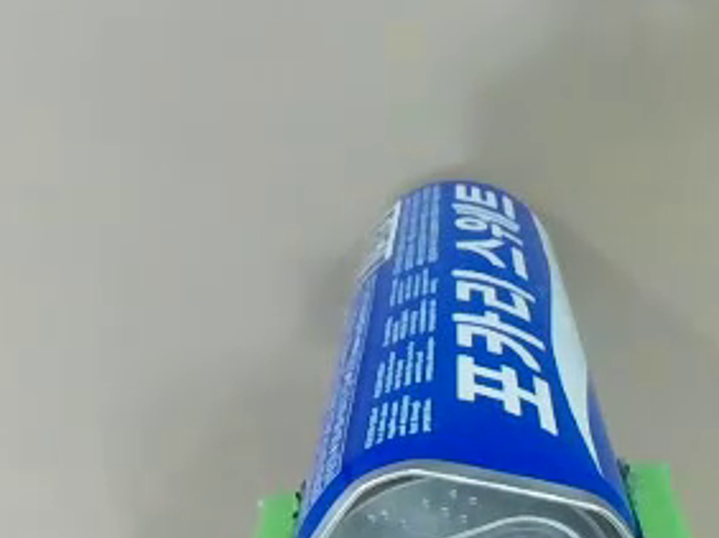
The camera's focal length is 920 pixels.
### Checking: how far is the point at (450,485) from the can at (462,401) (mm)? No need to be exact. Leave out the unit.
14

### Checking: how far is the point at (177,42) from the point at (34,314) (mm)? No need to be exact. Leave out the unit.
97

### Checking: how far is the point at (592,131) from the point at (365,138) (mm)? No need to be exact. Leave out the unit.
61

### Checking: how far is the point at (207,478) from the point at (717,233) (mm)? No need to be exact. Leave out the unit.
170

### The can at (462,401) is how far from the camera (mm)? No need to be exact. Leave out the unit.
124

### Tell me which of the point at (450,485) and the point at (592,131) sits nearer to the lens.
point at (450,485)

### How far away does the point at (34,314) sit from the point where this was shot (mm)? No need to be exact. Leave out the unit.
278

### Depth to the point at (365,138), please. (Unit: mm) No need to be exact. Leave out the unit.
247

